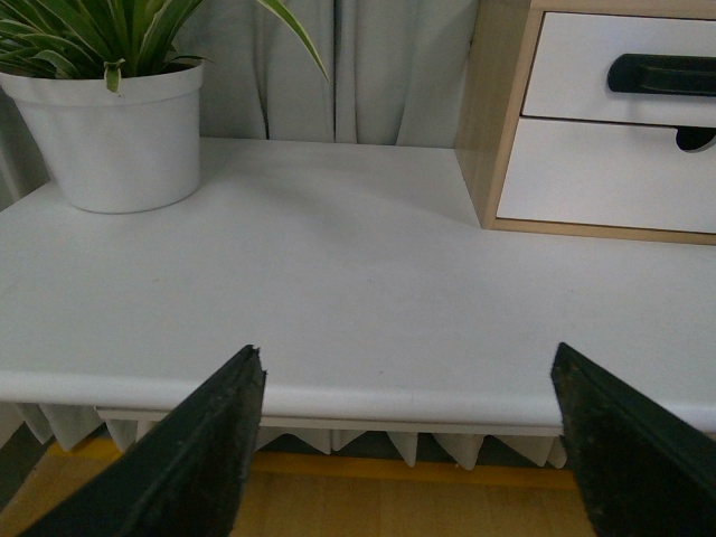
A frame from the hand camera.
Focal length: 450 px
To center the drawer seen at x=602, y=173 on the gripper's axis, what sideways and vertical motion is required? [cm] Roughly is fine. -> Shift 22 centimetres to the right and 6 centimetres down.
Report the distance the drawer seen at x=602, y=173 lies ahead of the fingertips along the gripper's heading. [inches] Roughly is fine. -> 13 inches more.
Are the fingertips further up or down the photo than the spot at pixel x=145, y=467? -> The fingertips are further up in the photo.
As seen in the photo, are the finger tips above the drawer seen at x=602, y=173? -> No.
